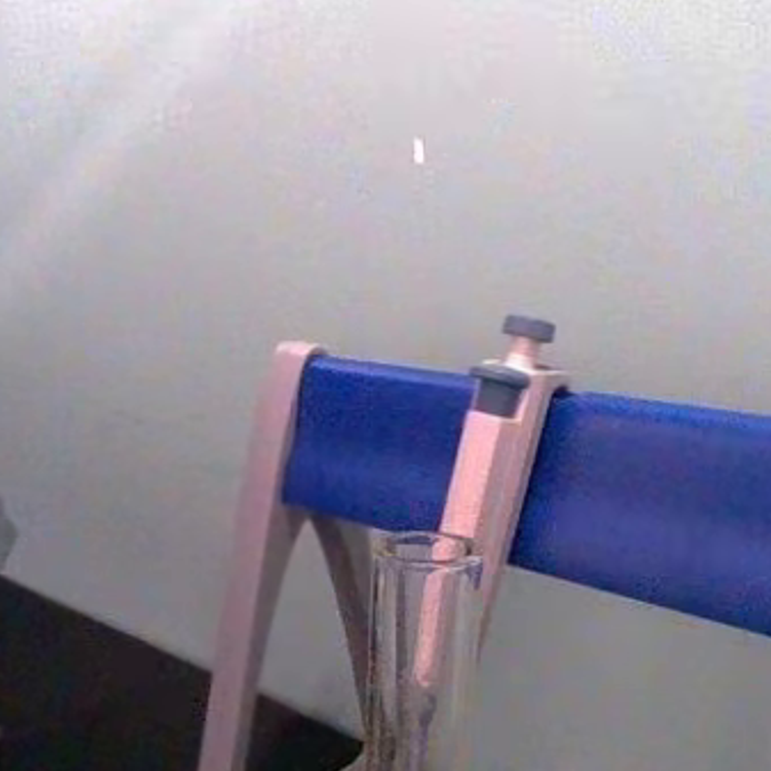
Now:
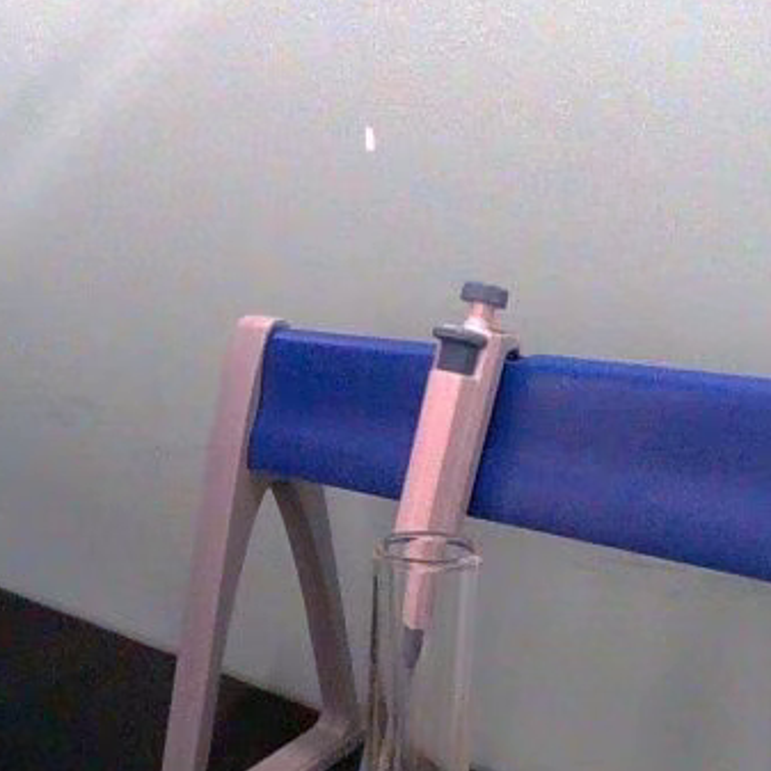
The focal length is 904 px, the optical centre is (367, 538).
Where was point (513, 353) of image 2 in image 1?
[560, 390]
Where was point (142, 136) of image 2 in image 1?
[190, 148]
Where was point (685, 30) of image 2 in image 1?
[762, 31]
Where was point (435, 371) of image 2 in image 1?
[473, 413]
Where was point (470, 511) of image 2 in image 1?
[511, 558]
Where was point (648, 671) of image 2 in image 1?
[709, 724]
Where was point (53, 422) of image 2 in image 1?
[102, 436]
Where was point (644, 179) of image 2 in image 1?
[713, 194]
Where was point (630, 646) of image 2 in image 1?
[690, 696]
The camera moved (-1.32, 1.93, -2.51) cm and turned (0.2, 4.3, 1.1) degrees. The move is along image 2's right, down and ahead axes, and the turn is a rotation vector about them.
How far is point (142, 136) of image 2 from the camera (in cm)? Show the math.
In image 1: (190, 148)
Lens distortion: small
Corrected for the turn = (190, 148) rotated by (-0.2, -4.3, -1.1) degrees = (111, 149)
Parallax in x = 111 − 142 = -31 px
Pixels from centre = 111 − 367 = -256 px
Depth = (focal length × move right − pixels from centre × move ahead) / parallax = (904 × (-1.32) − (-256) × (-2.51)) / (-31) = (-1193.28 − 642.56) / (-31) = -1835.84 / (-31) = 59.2 cm
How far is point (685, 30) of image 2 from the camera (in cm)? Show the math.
In image 1: (762, 31)
Lens distortion: small
Corrected for the turn = (762, 31) rotated by (-0.2, -4.3, -1.1) degrees = (674, 43)
Parallax in y = 43 − 30 = 13 px
Pixels from centre = 43 − 538 = -495 px
Depth = (focal length × move down − pixels from centre × move ahead) / parallax = (904 × 1.93 − (-495) × (-2.51)) / 13 = (1744.72 − 1242.45) / 13 = 502.27 / 13 = 38.6 cm
